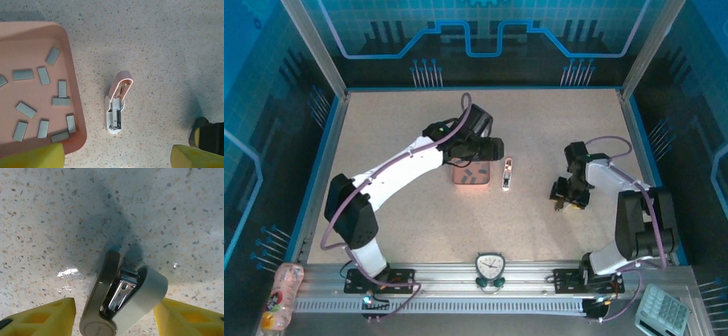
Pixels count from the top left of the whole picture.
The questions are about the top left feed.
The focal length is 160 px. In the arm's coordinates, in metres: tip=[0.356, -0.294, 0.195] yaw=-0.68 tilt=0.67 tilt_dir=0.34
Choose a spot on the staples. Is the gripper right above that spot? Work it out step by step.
Staples: at (25, 110)
Going straight down, the gripper lands at: (75, 123)
Gap right in the picture ≈ -0.070 m
Gap up in the picture ≈ 0.020 m
Picture right, in the arm's axes = (cos(yaw), sin(yaw)) = (cos(-0.68), sin(-0.68)) = (0.778, -0.629)
Picture up, in the arm's axes = (-sin(yaw), cos(yaw)) = (0.629, 0.778)
Move = gap right · picture right + gap up · picture up = -0.070 · (0.778, -0.629) + 0.020 · (0.629, 0.778) = (-0.042, 0.060) m
New position = tip + move = (0.356, -0.294) + (-0.042, 0.060) = (0.314, -0.234) m
Distance to move = √((-0.042)² + 0.060²) = 0.073 m
Lined up (within 0.02 m)? 0.073 ≥ 0.02, so no
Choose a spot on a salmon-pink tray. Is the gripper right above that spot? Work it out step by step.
Salmon-pink tray: at (15, 39)
Going straight down, the gripper lands at: (75, 123)
Gap right in the picture ≈ -0.089 m
Gap up in the picture ≈ 0.123 m
Picture right, in the arm's axes = (cos(yaw), sin(yaw)) = (cos(-0.68), sin(-0.68)) = (0.778, -0.629)
Picture up, in the arm's axes = (-sin(yaw), cos(yaw)) = (0.629, 0.778)
Move = gap right · picture right + gap up · picture up = -0.089 · (0.778, -0.629) + 0.123 · (0.629, 0.778) = (0.008, 0.152) m
New position = tip + move = (0.356, -0.294) + (0.008, 0.152) = (0.364, -0.142) m
Distance to move = √(0.008² + 0.152²) = 0.152 m
Lined up (within 0.02 m)? 0.152 ≥ 0.02, so no
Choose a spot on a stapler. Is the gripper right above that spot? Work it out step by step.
Stapler: at (115, 114)
Going straight down, the gripper lands at: (75, 123)
Gap right in the picture ≈ 0.063 m
Gap up in the picture ≈ 0.013 m
Picture right, in the arm's axes = (cos(yaw), sin(yaw)) = (cos(-0.68), sin(-0.68)) = (0.778, -0.629)
Picture up, in the arm's axes = (-sin(yaw), cos(yaw)) = (0.629, 0.778)
Move = gap right · picture right + gap up · picture up = 0.063 · (0.778, -0.629) + 0.013 · (0.629, 0.778) = (0.057, -0.030) m
New position = tip + move = (0.356, -0.294) + (0.057, -0.030) = (0.413, -0.324) m
Distance to move = √(0.057² + (-0.030)²) = 0.064 m
Lined up (within 0.02 m)? 0.064 ≥ 0.02, so no
